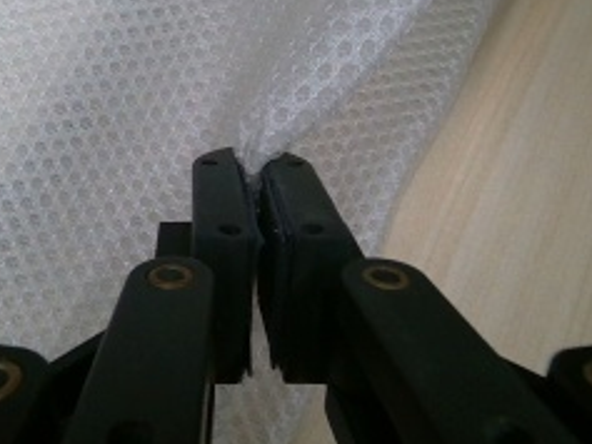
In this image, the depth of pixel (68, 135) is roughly 122 millimeters.
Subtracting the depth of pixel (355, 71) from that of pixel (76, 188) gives 23 millimeters.
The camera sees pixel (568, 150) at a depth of 151 millimeters.
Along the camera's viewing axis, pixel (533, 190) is 146 millimeters out.
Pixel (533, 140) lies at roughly 149 millimeters from the camera.
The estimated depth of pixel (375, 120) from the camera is 139 millimeters.
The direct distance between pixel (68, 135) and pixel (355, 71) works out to 69 millimeters.
